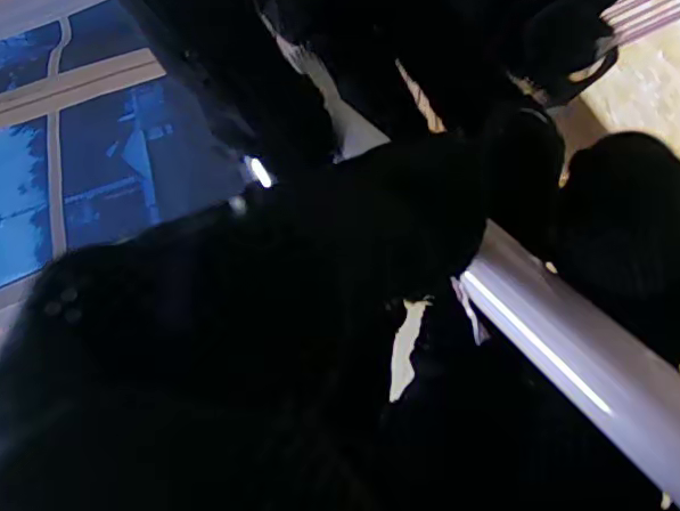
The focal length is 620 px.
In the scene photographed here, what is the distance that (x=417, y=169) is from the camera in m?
0.09

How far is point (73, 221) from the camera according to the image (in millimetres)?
638

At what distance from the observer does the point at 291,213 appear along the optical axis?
0.07 metres

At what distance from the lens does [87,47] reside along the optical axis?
885 millimetres

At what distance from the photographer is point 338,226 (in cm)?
7.7

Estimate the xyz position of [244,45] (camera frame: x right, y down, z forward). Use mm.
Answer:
(-18, -42, 122)

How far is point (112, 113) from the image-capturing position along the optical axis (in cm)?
73.6

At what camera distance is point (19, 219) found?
652 mm

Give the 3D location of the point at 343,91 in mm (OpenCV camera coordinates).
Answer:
(1, -43, 163)

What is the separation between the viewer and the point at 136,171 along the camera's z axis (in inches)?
26.23

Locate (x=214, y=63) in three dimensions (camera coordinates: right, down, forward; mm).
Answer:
(-24, -38, 122)

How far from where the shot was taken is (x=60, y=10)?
104.7 cm
